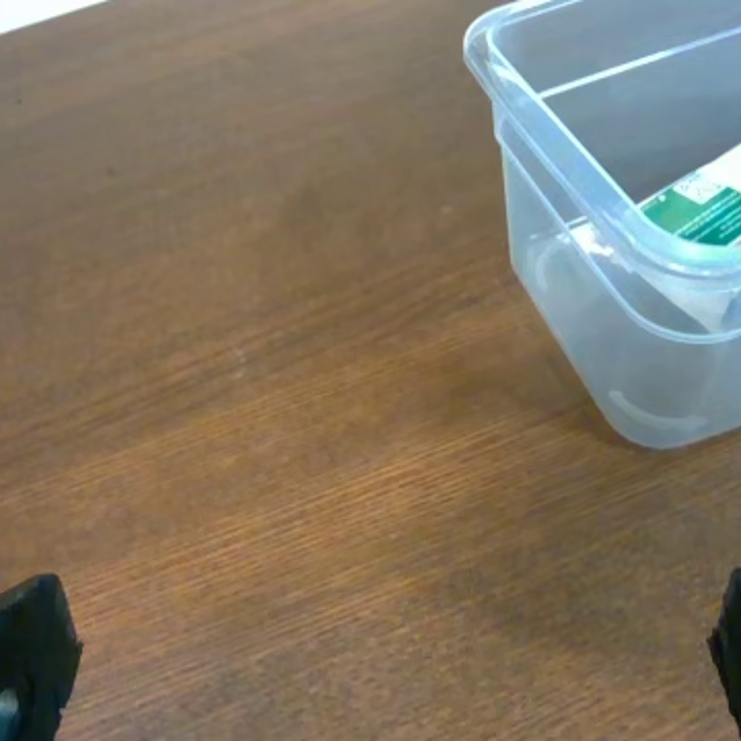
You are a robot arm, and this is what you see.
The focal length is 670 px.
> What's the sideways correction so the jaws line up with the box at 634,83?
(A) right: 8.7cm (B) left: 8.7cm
(A)
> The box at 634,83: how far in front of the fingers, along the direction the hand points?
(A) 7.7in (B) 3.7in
(A)
